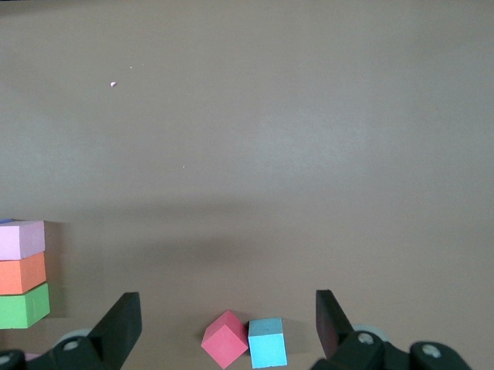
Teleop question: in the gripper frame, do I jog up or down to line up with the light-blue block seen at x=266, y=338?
down
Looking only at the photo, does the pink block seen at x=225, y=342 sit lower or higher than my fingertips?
lower
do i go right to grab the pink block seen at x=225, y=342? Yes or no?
no
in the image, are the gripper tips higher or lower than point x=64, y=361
higher
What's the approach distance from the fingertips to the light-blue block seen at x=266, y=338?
12.9 inches
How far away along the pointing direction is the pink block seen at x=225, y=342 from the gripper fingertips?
12.8 inches
